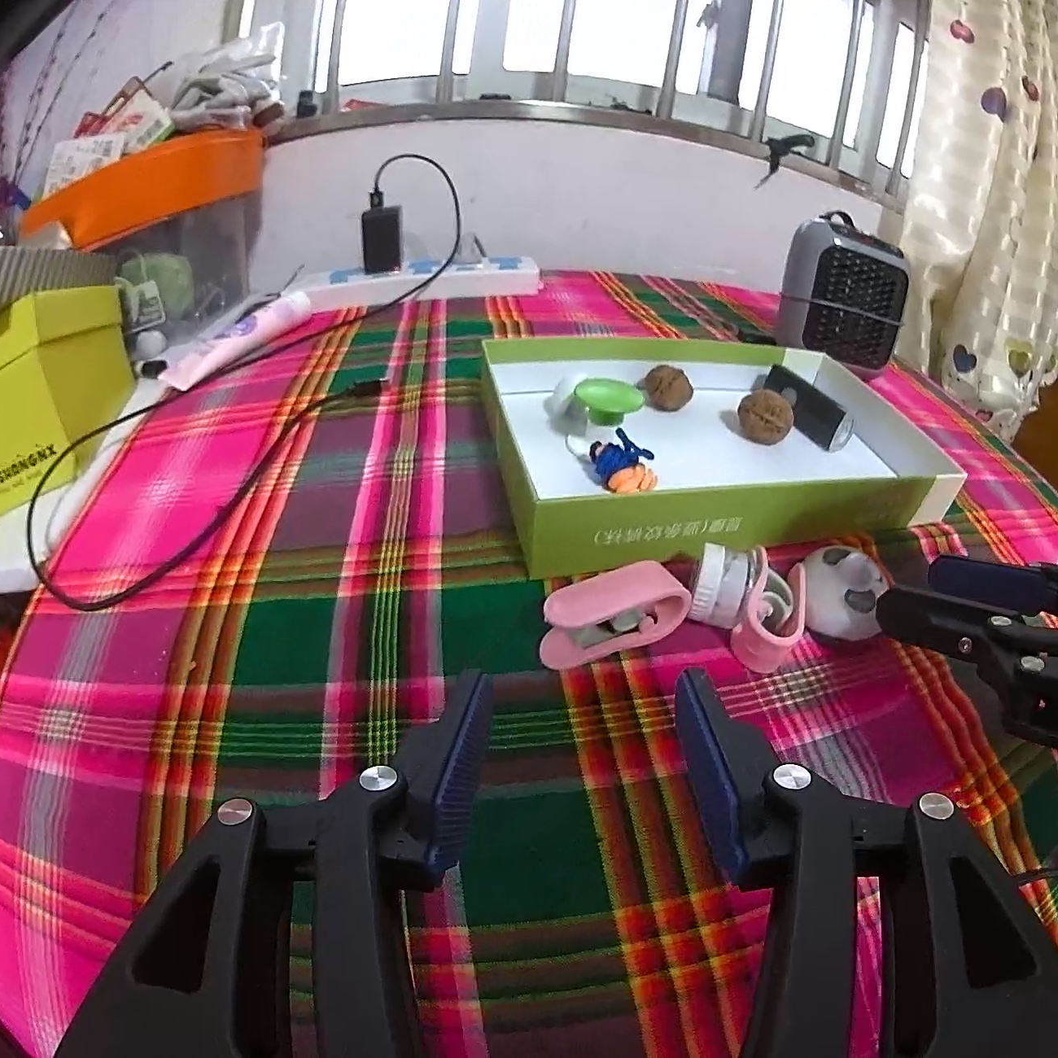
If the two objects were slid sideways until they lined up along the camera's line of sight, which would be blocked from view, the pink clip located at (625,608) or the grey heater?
the grey heater
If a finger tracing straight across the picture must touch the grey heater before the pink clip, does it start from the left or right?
right
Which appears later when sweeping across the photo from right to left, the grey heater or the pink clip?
the pink clip
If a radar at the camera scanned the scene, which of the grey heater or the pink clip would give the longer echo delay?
the grey heater
